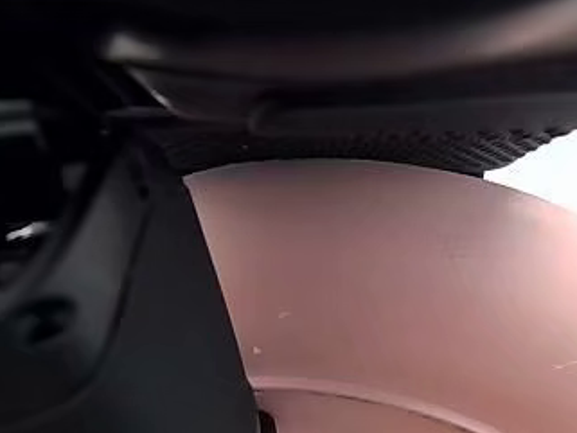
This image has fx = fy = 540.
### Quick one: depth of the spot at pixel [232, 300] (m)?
0.091

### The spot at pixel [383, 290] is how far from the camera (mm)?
87

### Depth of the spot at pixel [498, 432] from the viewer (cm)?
8.7

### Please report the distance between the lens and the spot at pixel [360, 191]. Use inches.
3.5

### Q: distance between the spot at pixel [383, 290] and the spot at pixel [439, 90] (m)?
0.040

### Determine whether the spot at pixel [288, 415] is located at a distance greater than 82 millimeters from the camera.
Yes

